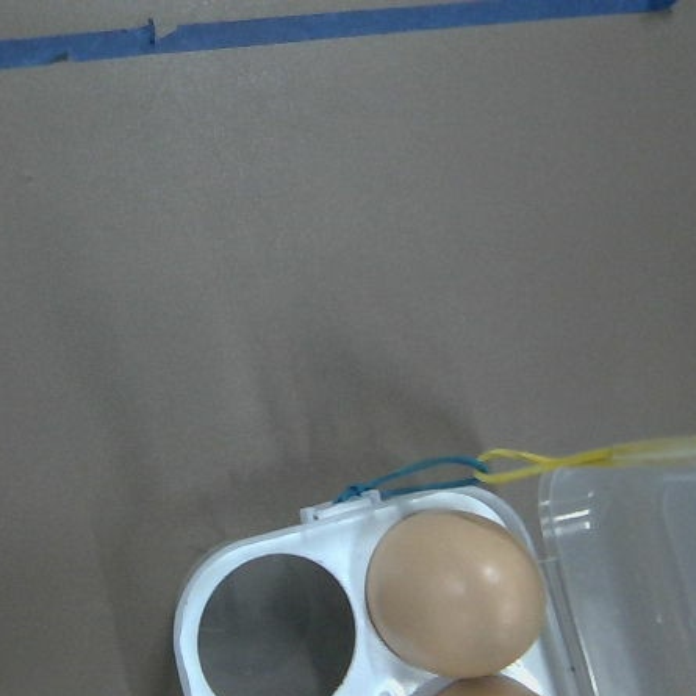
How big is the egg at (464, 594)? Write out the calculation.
Real span ≈ 4.5 cm
Edges: (366, 594), (543, 594)
Span in pixels = 543 - 366 = 177 px
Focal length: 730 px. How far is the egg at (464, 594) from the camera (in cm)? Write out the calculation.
Distance from the camera = focal length × real span / span in pixels = 730 × 4.5 / 177 = 18.6 cm
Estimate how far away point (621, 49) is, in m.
0.29
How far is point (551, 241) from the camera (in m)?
0.27
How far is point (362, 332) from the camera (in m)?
0.24
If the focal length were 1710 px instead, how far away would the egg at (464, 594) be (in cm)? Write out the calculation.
Distance from the camera = focal length × real span / span in pixels = 1710 × 4.5 / 177 = 43.5 cm
